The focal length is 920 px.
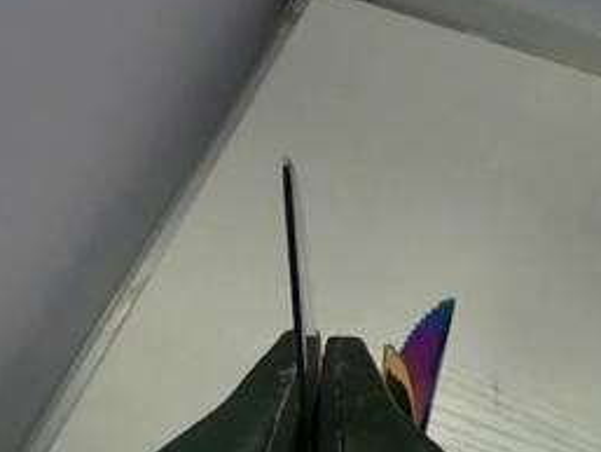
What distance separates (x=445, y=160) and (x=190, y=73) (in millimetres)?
157

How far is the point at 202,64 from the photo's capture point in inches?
21.50

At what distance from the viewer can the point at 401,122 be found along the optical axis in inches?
20.29

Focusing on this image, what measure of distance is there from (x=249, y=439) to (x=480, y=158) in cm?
41.7

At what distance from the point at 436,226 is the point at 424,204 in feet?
0.047

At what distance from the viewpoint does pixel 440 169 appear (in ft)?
1.632

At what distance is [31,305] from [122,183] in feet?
0.275

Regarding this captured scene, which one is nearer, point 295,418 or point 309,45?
point 295,418

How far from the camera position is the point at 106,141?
0.490 meters

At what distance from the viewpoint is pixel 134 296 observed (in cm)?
50.0

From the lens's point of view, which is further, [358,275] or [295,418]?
[358,275]

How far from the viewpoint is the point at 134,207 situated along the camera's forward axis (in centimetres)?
52.7

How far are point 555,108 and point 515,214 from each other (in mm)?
69

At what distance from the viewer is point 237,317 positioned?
0.481 m

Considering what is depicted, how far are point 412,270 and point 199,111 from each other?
0.170 m

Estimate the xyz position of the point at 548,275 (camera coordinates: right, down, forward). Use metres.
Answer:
(0.127, 0.025, 0.459)

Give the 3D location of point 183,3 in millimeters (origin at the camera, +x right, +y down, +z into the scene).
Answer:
(-63, -121, 508)

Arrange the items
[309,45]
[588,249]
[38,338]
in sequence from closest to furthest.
[588,249]
[38,338]
[309,45]

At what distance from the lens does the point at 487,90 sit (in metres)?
0.514

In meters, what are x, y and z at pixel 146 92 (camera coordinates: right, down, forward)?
(-0.083, -0.072, 0.505)

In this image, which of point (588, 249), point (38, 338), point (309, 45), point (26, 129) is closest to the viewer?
point (26, 129)

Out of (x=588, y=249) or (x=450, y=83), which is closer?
(x=588, y=249)

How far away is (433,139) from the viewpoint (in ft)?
1.662
